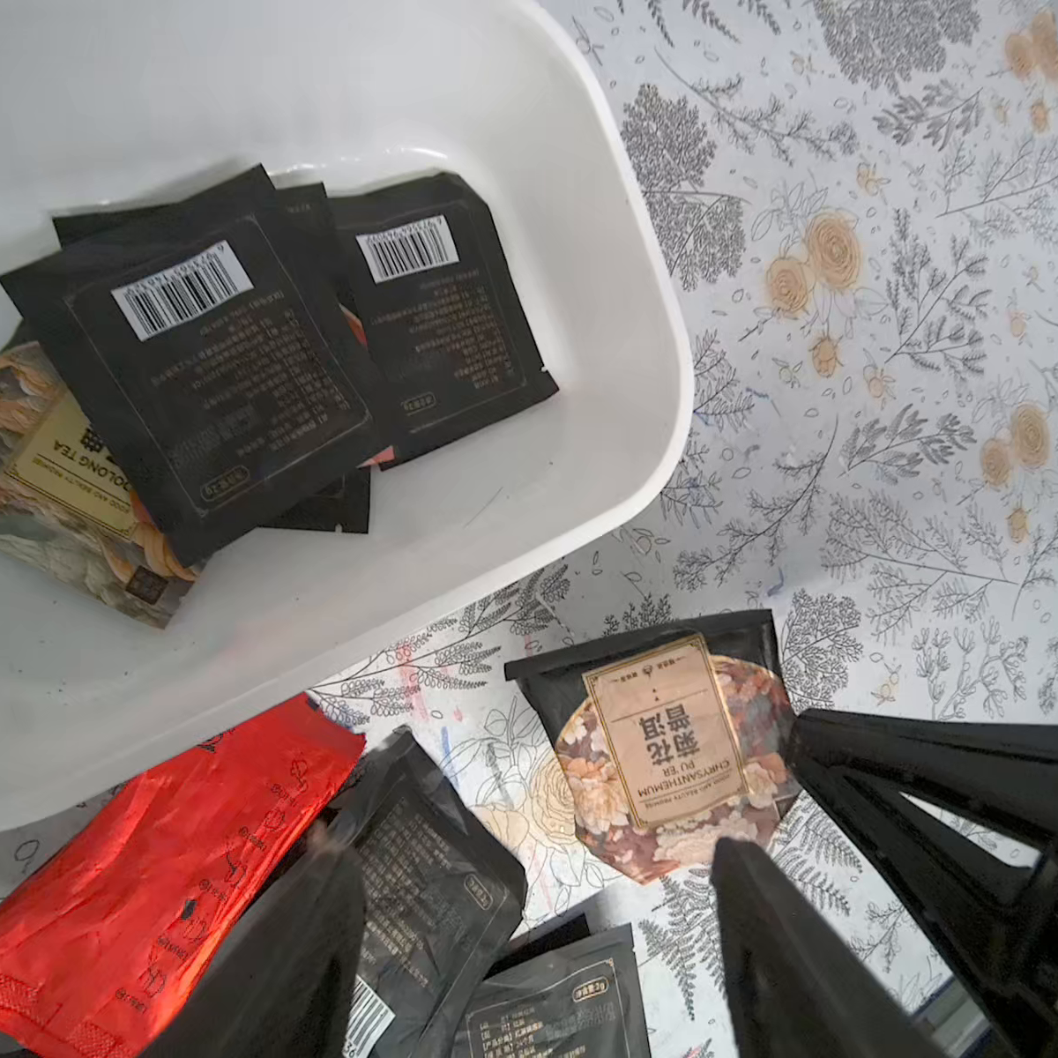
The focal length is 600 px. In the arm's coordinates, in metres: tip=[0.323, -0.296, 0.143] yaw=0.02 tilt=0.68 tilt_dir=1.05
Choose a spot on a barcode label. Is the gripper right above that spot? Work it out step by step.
Barcode label: at (197, 284)
Going straight down, the gripper lands at: (386, 719)
Gap right in the picture: about -0.063 m
Gap up in the picture: about 0.128 m
Picture right, in the arm's axes = (cos(yaw), sin(yaw)) = (cos(0.02), sin(0.02)) = (1.000, 0.020)
Picture up, in the arm's axes = (-sin(yaw), cos(yaw)) = (-0.020, 1.000)
Move = gap right * picture right + gap up * picture up = -0.063 * (1.000, 0.020) + 0.128 * (-0.020, 1.000) = (-0.066, 0.127) m
New position = tip + move = (0.323, -0.296) + (-0.066, 0.127) = (0.257, -0.169) m
Length of the move = sqrt((-0.066)^2 + 0.127^2) = 0.143 m
Lined up (within 0.02 m)? 0.143 >= 0.02, so no
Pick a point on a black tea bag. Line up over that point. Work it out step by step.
Black tea bag: at (456, 354)
Going straight down, the gripper lands at: (386, 719)
Gap right in the picture: about 0.021 m
Gap up in the picture: about 0.126 m
Picture right, in the arm's axes = (cos(yaw), sin(yaw)) = (cos(0.02), sin(0.02)) = (1.000, 0.020)
Picture up, in the arm's axes = (-sin(yaw), cos(yaw)) = (-0.020, 1.000)
Move = gap right * picture right + gap up * picture up = 0.021 * (1.000, 0.020) + 0.126 * (-0.020, 1.000) = (0.018, 0.126) m
New position = tip + move = (0.323, -0.296) + (0.018, 0.126) = (0.341, -0.170) m
Length of the move = sqrt(0.018^2 + 0.126^2) = 0.127 m
Lined up before moving (within 0.02 m)? 0.127 >= 0.02, so no
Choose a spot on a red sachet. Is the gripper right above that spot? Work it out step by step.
Red sachet: at (79, 967)
Going straight down, the gripper lands at: (386, 719)
Gap right in the picture: about -0.082 m
Gap up in the picture: about -0.047 m
Picture right, in the arm's axes = (cos(yaw), sin(yaw)) = (cos(0.02), sin(0.02)) = (1.000, 0.020)
Picture up, in the arm's axes = (-sin(yaw), cos(yaw)) = (-0.020, 1.000)
Move = gap right * picture right + gap up * picture up = -0.082 * (1.000, 0.020) + (-0.047) * (-0.020, 1.000) = (-0.081, -0.049) m
New position = tip + move = (0.323, -0.296) + (-0.081, -0.049) = (0.242, -0.345) m
Length of the move = sqrt((-0.081)^2 + (-0.049)^2) = 0.095 m
Lined up (within 0.02 m)? 0.095 >= 0.02, so no
